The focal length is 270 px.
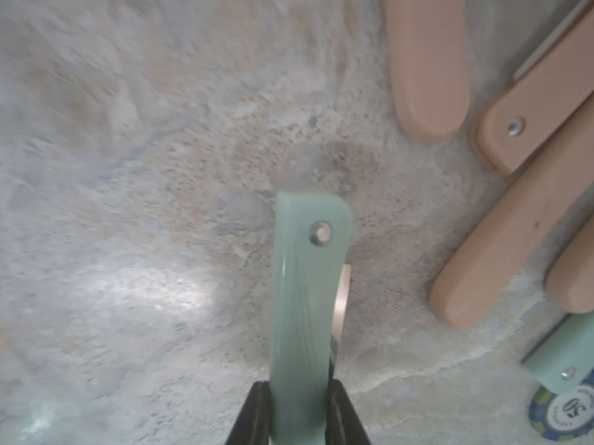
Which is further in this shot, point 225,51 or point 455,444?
point 455,444

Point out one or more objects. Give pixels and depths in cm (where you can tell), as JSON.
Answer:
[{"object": "poker chip", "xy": [570, 407], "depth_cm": 12.7}, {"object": "light teal fruit knife", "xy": [304, 284]}]

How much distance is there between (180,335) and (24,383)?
0.227ft

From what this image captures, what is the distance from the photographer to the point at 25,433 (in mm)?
112

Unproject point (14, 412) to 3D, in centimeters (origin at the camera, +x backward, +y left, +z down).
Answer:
(-10.9, 12.3, 7.7)

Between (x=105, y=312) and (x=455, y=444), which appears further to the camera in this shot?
(x=455, y=444)

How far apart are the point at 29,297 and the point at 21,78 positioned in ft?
0.239

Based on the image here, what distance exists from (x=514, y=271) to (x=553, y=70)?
0.213 feet

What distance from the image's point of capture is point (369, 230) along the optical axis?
0.104 m

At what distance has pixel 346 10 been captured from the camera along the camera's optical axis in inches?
3.53

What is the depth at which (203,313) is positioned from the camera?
0.107 m

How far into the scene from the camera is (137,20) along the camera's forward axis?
0.284 ft

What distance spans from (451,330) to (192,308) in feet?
0.369

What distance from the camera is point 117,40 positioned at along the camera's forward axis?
8.7 cm

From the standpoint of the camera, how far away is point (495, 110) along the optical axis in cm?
9.0

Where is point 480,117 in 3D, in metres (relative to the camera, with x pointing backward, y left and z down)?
(-0.094, -0.063, -0.034)

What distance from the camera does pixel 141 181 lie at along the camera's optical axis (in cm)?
9.6
